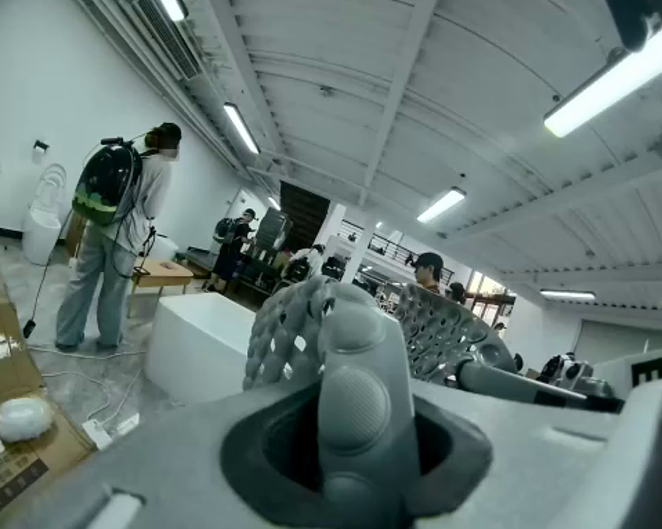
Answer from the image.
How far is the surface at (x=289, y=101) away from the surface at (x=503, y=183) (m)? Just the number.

2.81

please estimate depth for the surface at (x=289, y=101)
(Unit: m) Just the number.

2.32

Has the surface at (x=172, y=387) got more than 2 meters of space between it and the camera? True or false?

False

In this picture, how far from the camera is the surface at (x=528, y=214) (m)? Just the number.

1.88

